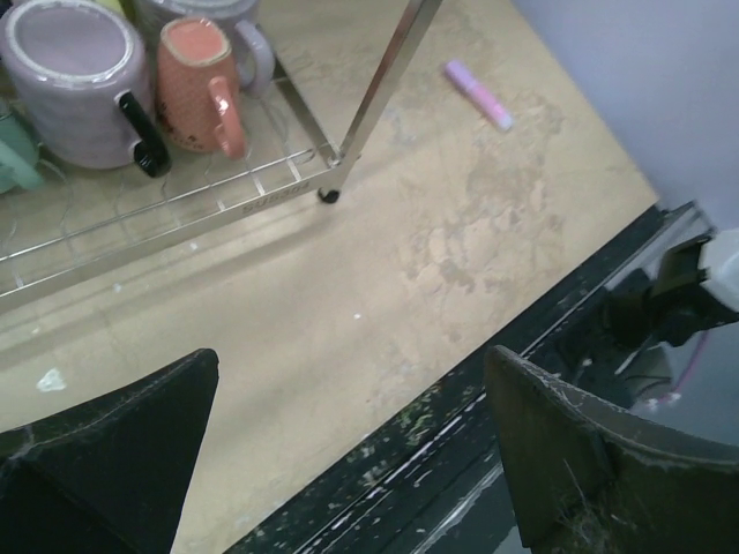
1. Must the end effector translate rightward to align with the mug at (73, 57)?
Nope
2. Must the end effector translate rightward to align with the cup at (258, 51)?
Nope
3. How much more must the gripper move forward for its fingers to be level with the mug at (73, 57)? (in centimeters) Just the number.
22.2
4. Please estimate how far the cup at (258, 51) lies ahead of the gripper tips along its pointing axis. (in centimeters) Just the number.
29.9
